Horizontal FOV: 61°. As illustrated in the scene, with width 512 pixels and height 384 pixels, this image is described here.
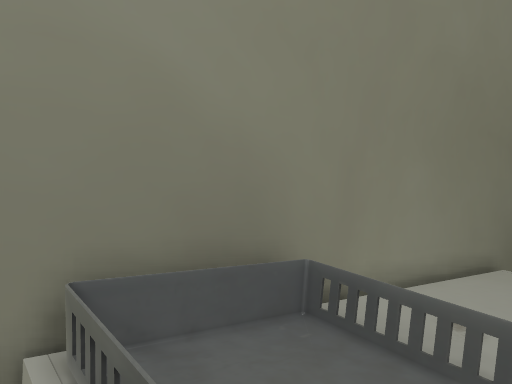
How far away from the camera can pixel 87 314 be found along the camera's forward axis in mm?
277

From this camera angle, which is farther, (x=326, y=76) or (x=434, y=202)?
(x=434, y=202)

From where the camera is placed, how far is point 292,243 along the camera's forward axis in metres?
0.518

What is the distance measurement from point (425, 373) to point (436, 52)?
0.488m

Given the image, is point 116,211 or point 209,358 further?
point 116,211

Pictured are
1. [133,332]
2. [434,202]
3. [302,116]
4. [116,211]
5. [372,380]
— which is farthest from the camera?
[434,202]

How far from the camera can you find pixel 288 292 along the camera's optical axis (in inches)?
18.31

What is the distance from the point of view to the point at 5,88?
333mm

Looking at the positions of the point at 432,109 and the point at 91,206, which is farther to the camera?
the point at 432,109

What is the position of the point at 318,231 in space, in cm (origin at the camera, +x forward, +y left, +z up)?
(54.2, -7.8, -4.9)

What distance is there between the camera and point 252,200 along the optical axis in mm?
479

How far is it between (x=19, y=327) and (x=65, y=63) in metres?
0.219

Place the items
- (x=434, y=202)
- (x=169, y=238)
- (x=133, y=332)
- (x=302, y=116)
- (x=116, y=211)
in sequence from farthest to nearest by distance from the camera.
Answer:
(x=434, y=202)
(x=302, y=116)
(x=169, y=238)
(x=116, y=211)
(x=133, y=332)

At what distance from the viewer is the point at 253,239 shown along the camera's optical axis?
48.4 centimetres

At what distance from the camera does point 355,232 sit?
58.2cm

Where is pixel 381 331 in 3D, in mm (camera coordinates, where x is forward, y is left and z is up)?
(453, -131, -146)

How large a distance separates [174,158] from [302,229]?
0.619 feet

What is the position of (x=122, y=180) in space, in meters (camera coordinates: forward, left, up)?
(0.392, 0.121, 0.010)

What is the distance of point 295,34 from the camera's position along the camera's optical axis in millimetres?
494

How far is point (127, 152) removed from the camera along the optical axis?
39.3 centimetres

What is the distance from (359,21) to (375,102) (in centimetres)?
10.6

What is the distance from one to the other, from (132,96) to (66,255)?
0.495 ft

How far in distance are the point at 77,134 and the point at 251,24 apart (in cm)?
21.5
